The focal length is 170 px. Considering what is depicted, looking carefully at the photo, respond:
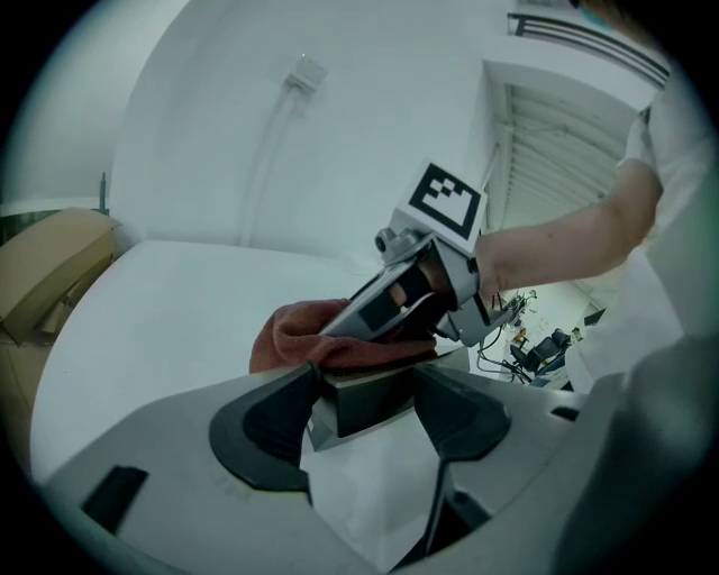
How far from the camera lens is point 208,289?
0.772ft

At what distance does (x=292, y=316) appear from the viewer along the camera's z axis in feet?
0.410

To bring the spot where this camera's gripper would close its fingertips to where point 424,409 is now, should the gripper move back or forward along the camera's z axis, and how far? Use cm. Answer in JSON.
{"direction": "back", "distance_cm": 2.6}

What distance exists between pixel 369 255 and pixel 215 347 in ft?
1.604

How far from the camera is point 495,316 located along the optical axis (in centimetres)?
13.7

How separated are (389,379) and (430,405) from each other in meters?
0.030

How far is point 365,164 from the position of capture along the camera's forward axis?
544 millimetres

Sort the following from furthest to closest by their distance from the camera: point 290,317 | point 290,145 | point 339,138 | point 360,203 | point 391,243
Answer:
point 360,203 > point 339,138 > point 290,145 > point 391,243 > point 290,317

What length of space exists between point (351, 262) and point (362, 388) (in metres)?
0.451

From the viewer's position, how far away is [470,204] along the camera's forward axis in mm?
113

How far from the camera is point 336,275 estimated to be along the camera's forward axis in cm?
49.4

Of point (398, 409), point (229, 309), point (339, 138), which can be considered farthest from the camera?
point (339, 138)

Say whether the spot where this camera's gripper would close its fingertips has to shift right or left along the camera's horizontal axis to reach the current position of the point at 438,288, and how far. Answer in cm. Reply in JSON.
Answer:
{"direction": "right", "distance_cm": 5.0}

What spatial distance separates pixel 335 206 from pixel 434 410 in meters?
0.626

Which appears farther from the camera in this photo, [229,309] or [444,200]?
[229,309]

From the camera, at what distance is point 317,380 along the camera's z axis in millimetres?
92

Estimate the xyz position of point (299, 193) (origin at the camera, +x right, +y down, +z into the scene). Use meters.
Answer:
(-0.194, -0.284, 0.466)

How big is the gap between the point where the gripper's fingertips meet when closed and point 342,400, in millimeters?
33

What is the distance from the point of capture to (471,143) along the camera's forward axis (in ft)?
2.994

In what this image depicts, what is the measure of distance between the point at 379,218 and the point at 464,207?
0.689m

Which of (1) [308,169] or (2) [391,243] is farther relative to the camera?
(1) [308,169]

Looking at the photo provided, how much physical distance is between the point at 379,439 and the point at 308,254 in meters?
0.585

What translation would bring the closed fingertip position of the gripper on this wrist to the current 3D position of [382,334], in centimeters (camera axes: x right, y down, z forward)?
(0.7, -1.8, 1.0)

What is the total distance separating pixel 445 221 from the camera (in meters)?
0.109

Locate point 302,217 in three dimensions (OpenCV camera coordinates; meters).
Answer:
(-0.196, -0.225, 0.518)

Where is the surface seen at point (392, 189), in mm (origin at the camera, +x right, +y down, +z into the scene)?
(137, -438, 701)

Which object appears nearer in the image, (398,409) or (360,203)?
(398,409)
